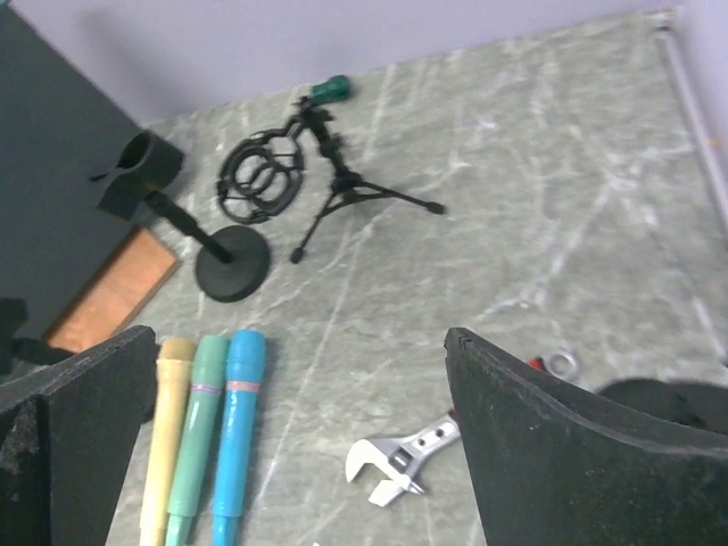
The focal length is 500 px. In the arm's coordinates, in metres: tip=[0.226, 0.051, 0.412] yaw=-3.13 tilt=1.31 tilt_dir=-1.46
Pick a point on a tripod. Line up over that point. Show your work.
Tripod: pixel (312, 116)
Going straight down, the gripper lands at: (445, 444)
Offset right in the image ~ -0.079 m
Offset up in the image ~ 0.290 m
Image right, in the arm's axes = (cos(yaw), sin(yaw)) = (cos(-3.13), sin(-3.13)) = (-1.000, -0.012)
Image up, in the arm's axes = (-sin(yaw), cos(yaw)) = (0.012, -1.000)
Move = offset right * image right + offset up * image up = -0.079 * (-1.000, -0.012) + 0.290 * (0.012, -1.000) = (0.082, -0.289) m
New position = tip + move = (0.226, 0.051) + (0.082, -0.289) = (0.308, -0.238) m
Length of the move = sqrt(0.082**2 + (-0.289)**2) = 0.300 m
Lined up to begin with (within 0.02 m)? 0.300 >= 0.02, so no
